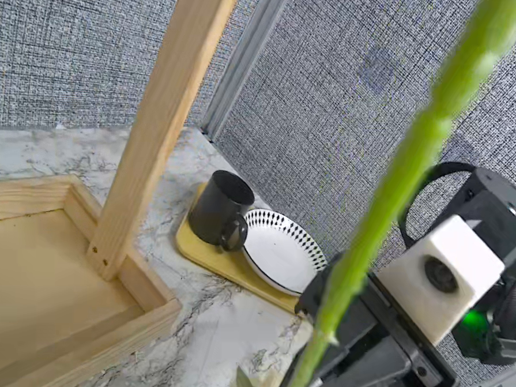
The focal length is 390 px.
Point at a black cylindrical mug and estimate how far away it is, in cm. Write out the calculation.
Location: (215, 219)
Edge pixels: (209, 243), (238, 176)
Size in the image = sqrt((238 - 209)^2 + (243 - 176)^2) = 73 px
True size ≈ 11.8 cm
Distance from the camera = focal length * true size / size in the image = 390 * 11.8 / 73 = 63.0 cm
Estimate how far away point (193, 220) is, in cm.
65.2
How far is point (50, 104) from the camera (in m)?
0.635
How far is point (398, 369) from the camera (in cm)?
20.1
